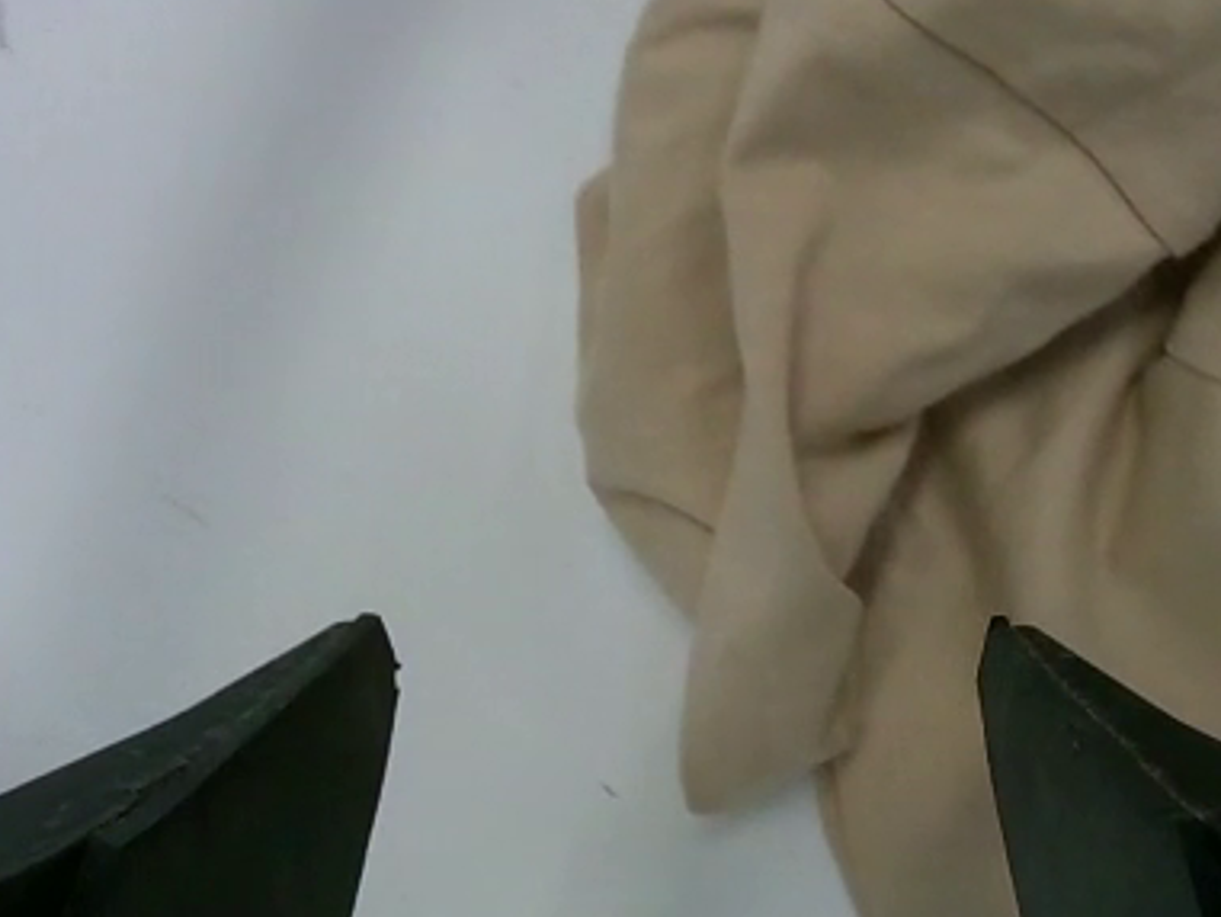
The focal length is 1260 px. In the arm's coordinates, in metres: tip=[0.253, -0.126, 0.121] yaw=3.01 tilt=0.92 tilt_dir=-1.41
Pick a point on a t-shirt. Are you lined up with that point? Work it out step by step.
T-shirt: at (1212, 210)
Spot straight below the gripper: (834, 604)
Gap right in the picture ≈ 0.060 m
Gap up in the picture ≈ 0.060 m
Picture right, in the arm's axes = (cos(yaw), sin(yaw)) = (cos(3.01), sin(3.01)) = (-0.991, 0.131)
Picture up, in the arm's axes = (-sin(yaw), cos(yaw)) = (-0.131, -0.991)
Move = gap right * picture right + gap up * picture up = 0.060 * (-0.991, 0.131) + 0.060 * (-0.131, -0.991) = (-0.067, -0.052) m
New position = tip + move = (0.253, -0.126) + (-0.067, -0.052) = (0.186, -0.178) m
Length of the move = sqrt((-0.067)^2 + (-0.052)^2) = 0.085 m
Lined up (within 0.02 m)? 0.085 >= 0.02, so no
